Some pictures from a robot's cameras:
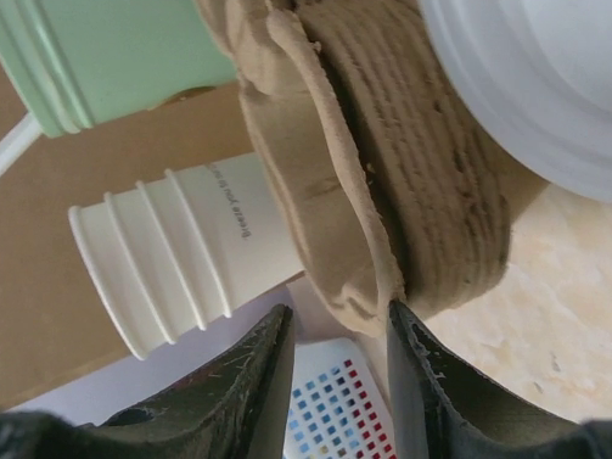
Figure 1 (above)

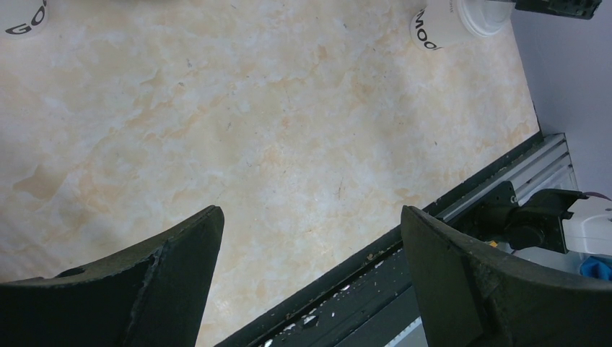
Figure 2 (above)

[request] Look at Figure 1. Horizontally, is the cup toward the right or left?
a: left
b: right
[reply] a
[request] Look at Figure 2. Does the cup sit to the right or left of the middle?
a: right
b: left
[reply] a
